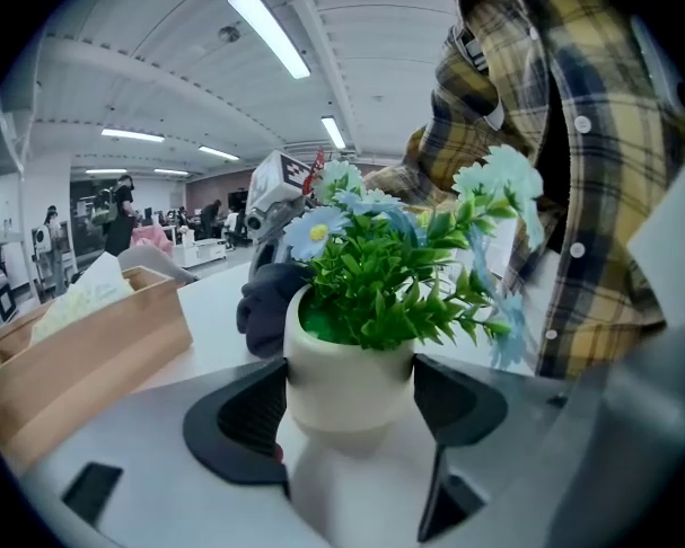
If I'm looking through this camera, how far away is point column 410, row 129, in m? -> 2.64 metres
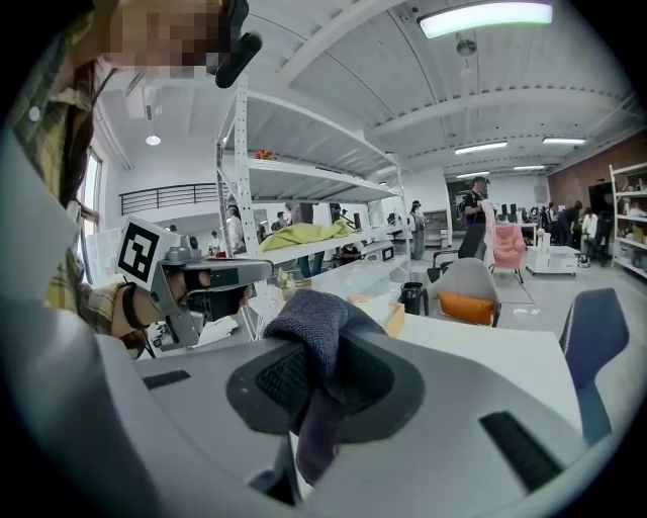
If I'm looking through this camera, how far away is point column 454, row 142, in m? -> 2.62 metres
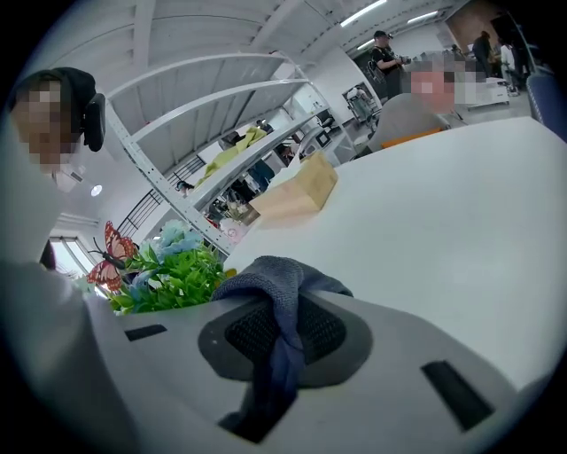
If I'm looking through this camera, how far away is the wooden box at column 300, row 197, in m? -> 0.25 metres
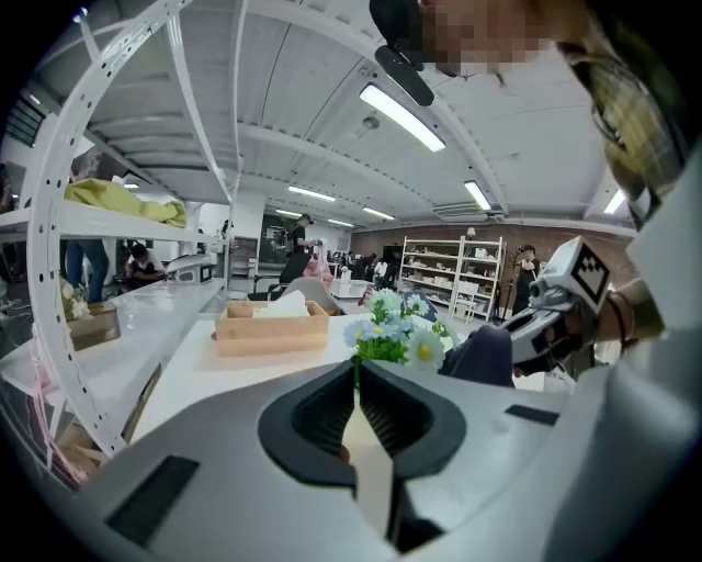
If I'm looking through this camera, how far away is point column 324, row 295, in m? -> 1.21 metres
